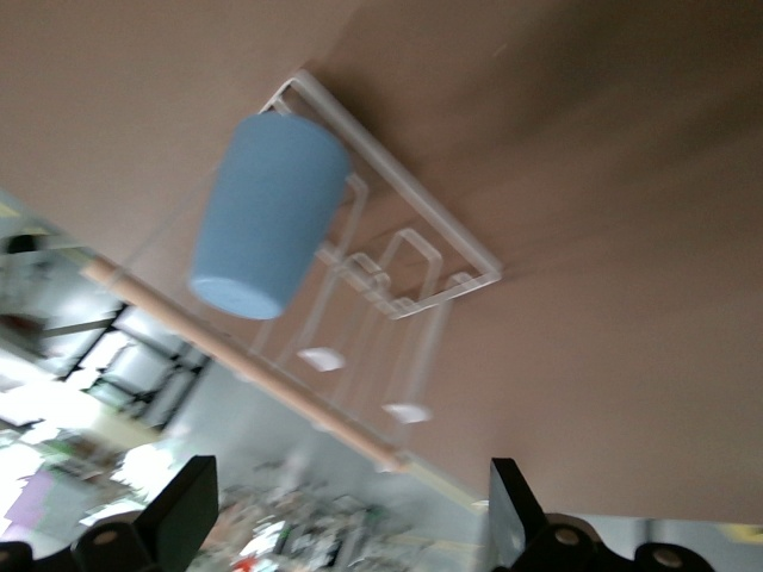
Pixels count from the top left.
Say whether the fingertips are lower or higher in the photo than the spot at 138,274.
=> lower
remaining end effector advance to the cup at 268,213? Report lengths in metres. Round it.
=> 0.09 m
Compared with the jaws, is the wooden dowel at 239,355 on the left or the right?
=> left
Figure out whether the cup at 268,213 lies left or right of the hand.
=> left
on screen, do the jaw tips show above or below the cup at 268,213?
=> below
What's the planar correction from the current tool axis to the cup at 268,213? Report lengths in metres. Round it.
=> left 0.05 m; up 0.10 m
